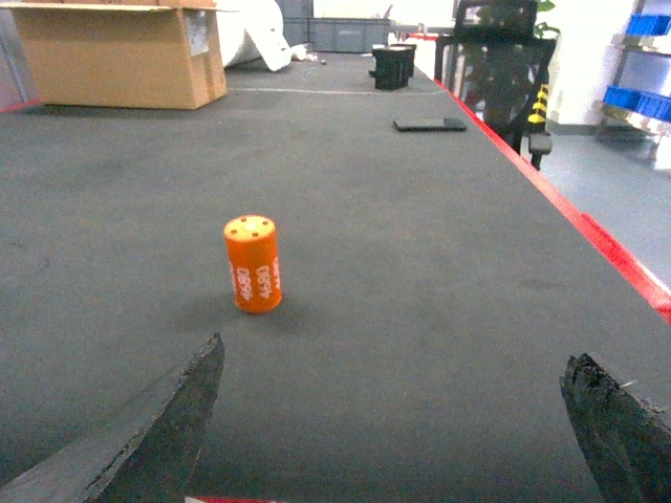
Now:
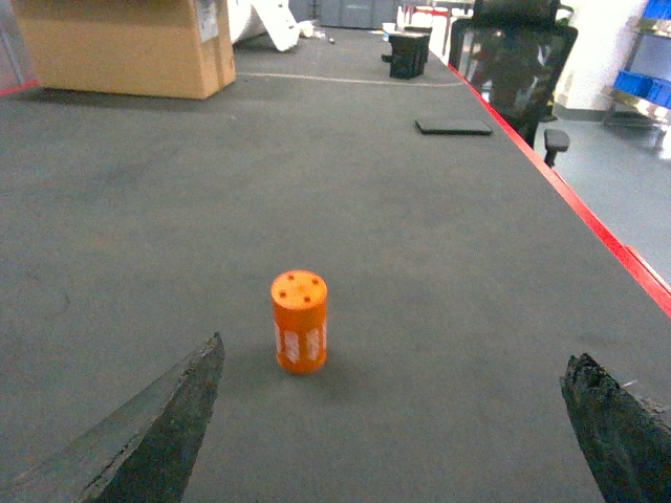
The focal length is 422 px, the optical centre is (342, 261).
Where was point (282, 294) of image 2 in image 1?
[233, 231]
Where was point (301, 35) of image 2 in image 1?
[294, 57]
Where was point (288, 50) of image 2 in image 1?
[280, 70]
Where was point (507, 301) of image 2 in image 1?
[460, 256]
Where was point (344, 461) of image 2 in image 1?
[287, 377]
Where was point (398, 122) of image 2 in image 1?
[378, 122]
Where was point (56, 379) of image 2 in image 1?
[28, 320]
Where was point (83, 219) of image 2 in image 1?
[69, 202]
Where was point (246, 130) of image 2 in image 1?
[231, 132]
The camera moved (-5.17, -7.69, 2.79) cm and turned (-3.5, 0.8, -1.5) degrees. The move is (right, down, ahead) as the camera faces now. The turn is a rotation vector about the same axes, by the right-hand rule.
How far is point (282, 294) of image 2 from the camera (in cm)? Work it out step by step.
In image 1: (233, 231)
Lens distortion: small
With the camera's turn undone = (233, 231) rotated by (3.5, -0.8, 1.5) degrees = (227, 202)
Disparity in y = 202 - 294 = -92 px
Pixels from centre = 202 - 261 = -59 px
Depth = (focal length × move down - pixels from centre × move ahead) / disparity = (422 × (-7.69) - (-59) × 2.79) / (-92) = (-3245.18 - (-164.61)) / (-92) = -3080.57 / (-92) = 33.5 cm
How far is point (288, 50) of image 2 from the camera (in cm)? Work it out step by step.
In image 1: (280, 70)
Lens distortion: small
With the camera's turn undone = (280, 70) rotated by (3.5, -0.8, 1.5) degrees = (278, 36)
Disparity in y = 36 - 50 = -14 px
Pixels from centre = 36 - 261 = -225 px
Depth = (focal length × move down - pixels from centre × move ahead) / disparity = (422 × (-7.69) - (-225) × 2.79) / (-14) = (-3245.18 - (-627.75)) / (-14) = -2617.43 / (-14) = 187.0 cm
